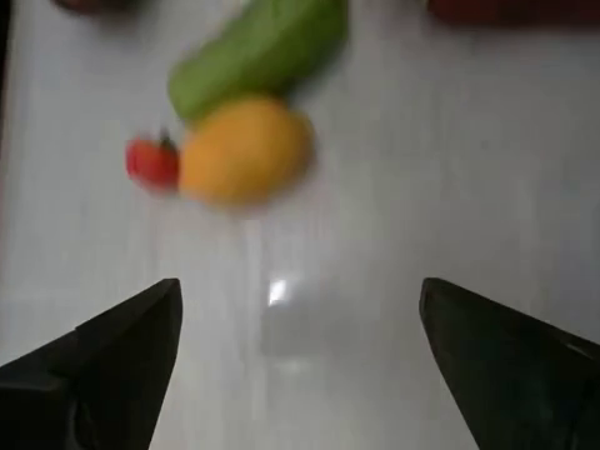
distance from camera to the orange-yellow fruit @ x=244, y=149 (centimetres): 19.8
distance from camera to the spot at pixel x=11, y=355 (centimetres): 24.4
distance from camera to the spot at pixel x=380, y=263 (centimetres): 22.9
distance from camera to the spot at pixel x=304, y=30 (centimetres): 21.7
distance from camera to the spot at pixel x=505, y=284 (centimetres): 22.0
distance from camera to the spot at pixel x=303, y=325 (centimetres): 22.9
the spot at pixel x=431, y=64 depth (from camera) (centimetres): 24.0
